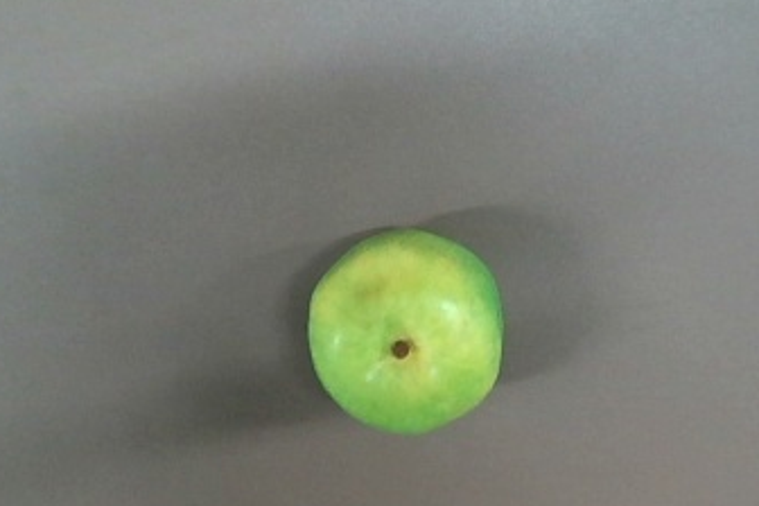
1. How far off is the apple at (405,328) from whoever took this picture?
I'd say 13.1 inches.
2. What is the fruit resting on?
The fruit is resting on a plain grey surface.
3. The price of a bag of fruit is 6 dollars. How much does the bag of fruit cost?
The bag of fruit costs 6 dollars.
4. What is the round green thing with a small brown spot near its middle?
A green apple, real or fake
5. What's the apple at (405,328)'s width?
roughly 3.0 inches
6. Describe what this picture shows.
A single green apple, with a yellowish tint on top, sits on a plain grey surface with soft shadows around it.
